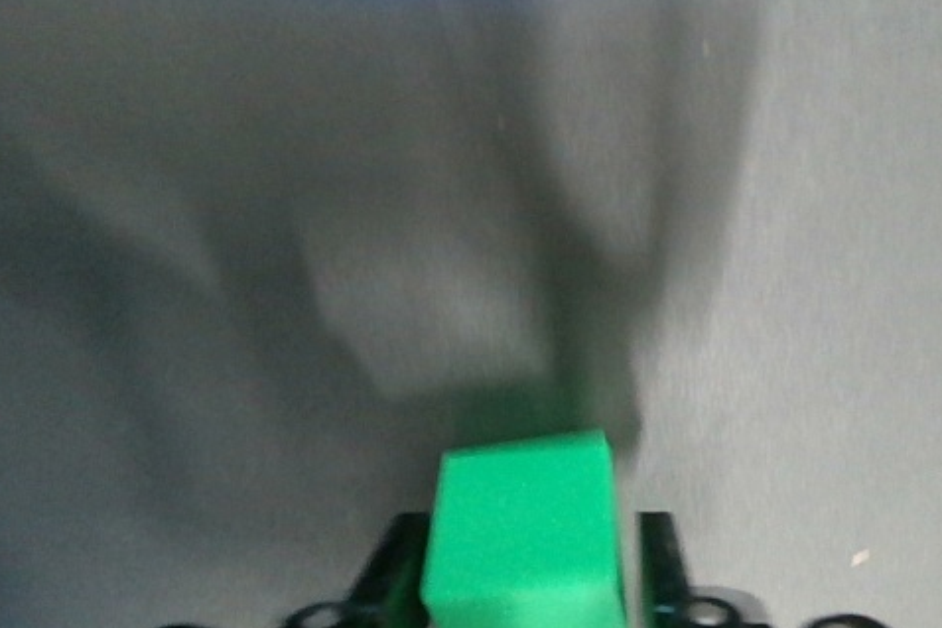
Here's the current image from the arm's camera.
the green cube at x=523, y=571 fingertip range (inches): 1.5
